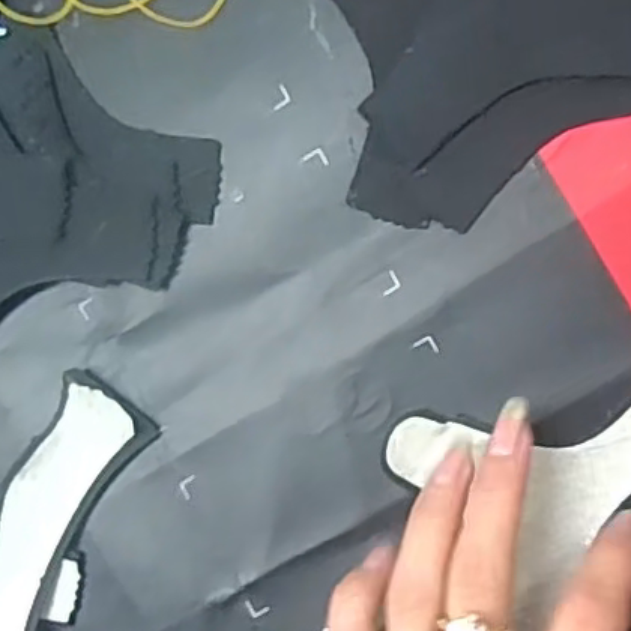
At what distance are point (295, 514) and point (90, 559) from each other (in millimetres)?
76

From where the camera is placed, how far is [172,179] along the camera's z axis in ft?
0.964

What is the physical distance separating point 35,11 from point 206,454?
16.1 cm

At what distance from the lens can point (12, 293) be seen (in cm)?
30.9

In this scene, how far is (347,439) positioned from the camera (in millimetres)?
285

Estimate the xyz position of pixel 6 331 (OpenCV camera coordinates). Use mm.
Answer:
(-107, 6, 311)

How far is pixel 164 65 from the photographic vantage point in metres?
0.296

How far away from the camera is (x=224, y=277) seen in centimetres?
29.4

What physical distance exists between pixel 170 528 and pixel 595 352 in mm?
155

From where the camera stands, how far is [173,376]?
0.300 meters

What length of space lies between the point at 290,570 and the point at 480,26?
0.188 metres

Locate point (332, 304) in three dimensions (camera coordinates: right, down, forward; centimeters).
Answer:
(0.6, -0.4, 28.7)

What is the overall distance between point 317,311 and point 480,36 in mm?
101

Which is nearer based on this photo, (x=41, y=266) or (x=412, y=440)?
(x=412, y=440)

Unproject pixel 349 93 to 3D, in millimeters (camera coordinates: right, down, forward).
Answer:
(12, -71, 281)

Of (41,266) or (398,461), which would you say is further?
(41,266)

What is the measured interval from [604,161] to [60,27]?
18.7 centimetres

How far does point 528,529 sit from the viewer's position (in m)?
0.268

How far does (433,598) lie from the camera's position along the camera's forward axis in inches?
9.00

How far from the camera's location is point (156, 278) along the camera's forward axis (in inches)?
11.62
